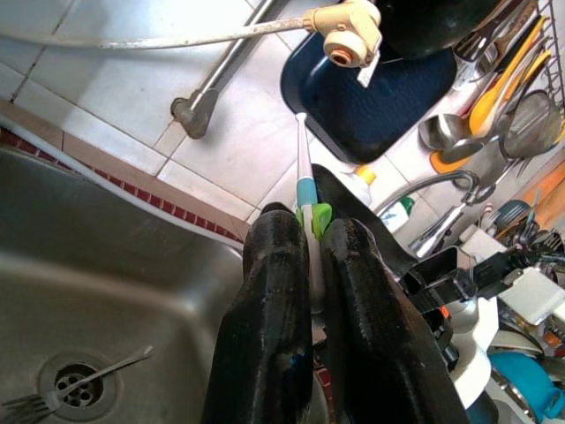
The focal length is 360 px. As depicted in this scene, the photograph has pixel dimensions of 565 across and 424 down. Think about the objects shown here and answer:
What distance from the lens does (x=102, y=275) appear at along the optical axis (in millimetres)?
476

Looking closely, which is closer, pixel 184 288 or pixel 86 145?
pixel 86 145

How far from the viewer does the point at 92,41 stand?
396mm

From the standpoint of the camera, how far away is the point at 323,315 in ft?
0.278

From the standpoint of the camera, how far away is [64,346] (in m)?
0.392

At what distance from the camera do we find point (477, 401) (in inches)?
6.26

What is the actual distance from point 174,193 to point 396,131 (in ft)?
1.304

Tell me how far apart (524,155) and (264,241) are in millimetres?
937

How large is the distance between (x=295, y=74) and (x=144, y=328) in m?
0.421

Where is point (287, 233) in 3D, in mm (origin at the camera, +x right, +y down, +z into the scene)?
(1, 5, 85)

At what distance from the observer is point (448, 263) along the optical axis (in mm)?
207

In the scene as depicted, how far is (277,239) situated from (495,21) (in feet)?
2.193

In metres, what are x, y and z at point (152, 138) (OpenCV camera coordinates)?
(-0.185, -0.105, 0.495)

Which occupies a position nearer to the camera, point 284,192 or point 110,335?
point 110,335

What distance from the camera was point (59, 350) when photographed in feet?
1.260

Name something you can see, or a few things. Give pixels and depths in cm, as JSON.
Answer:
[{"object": "brush", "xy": [305, 181], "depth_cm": 13.4}, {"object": "fork", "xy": [79, 382], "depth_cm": 37.5}]

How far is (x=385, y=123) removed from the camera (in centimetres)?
61.1
